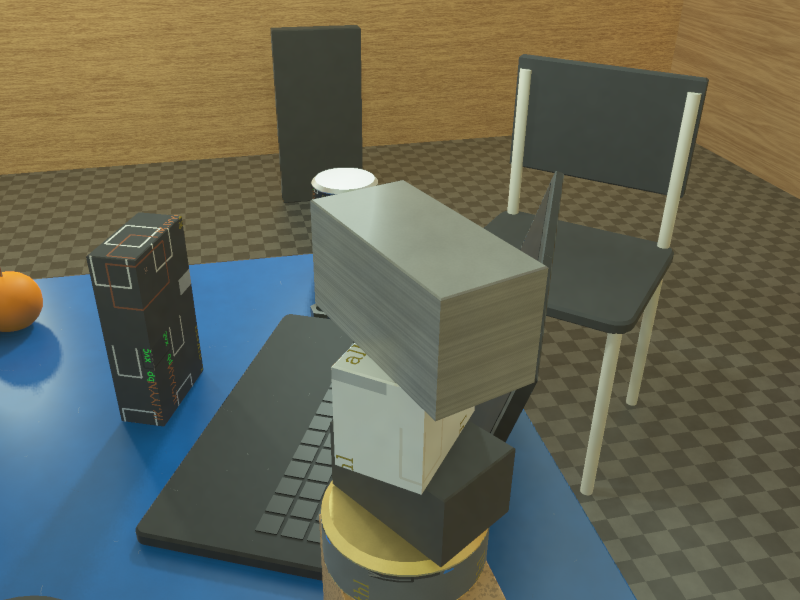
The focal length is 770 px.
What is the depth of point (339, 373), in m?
0.316
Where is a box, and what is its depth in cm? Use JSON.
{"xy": [147, 316], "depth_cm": 59.8}
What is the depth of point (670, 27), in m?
3.903
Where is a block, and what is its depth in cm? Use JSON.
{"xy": [428, 295], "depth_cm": 26.5}
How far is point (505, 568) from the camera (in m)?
0.524
